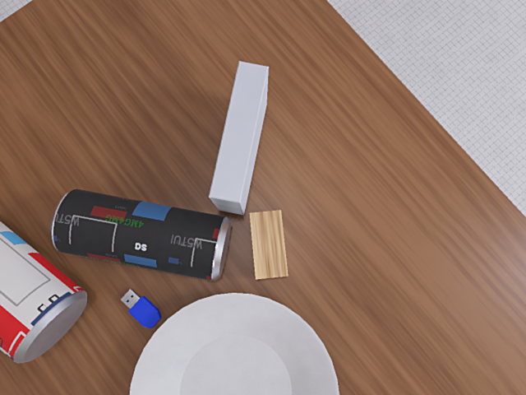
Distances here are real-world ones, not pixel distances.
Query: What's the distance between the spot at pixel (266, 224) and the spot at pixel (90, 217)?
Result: approximately 13.7cm
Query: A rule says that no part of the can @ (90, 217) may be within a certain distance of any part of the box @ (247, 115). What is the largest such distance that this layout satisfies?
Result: approximately 0.7cm
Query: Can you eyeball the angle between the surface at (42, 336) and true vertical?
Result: approximately 1 degree
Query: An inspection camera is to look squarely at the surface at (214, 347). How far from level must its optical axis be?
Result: approximately 90 degrees
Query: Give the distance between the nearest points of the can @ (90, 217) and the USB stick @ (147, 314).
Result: approximately 2.5cm
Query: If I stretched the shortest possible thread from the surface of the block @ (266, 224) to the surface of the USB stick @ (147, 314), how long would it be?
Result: approximately 8.7cm
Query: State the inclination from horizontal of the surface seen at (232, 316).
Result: approximately 30 degrees
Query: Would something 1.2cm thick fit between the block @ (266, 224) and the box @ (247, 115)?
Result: no
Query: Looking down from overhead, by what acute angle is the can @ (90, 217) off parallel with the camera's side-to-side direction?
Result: approximately 11 degrees
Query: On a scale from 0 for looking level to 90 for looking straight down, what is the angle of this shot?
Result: approximately 81 degrees
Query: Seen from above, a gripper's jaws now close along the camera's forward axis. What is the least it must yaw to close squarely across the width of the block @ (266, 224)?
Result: approximately 84 degrees
